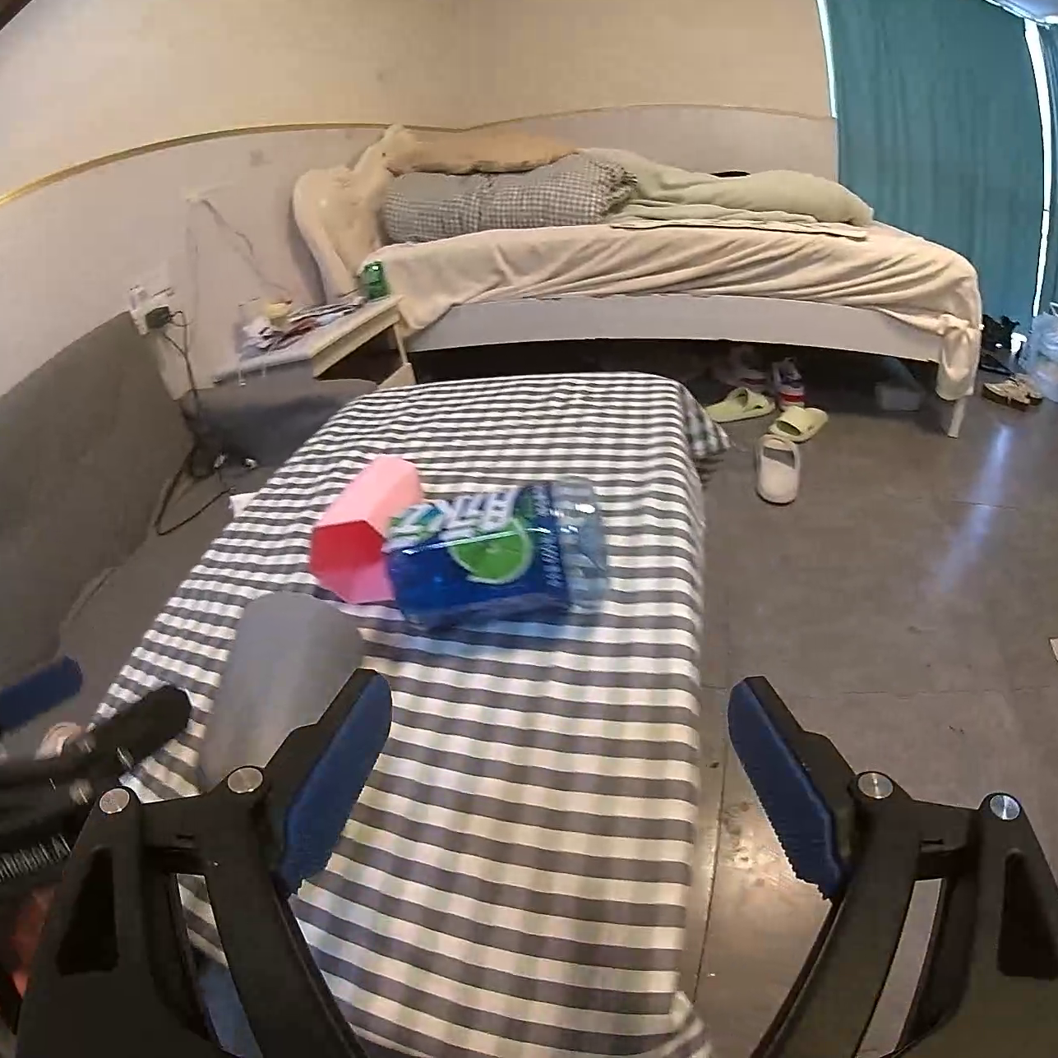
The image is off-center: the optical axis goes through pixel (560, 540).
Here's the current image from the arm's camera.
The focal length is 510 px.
Question: where is the blue bottle relative to the camera? answer as x, y, z in inches, using x forward, y left, z up.
Answer: 9.6, 0.9, -0.2

Question: how far is the pink cup from the camera along each axis (x forward, y left, z up)? give three numbers in inches.
Answer: 11.4, 5.0, -0.6

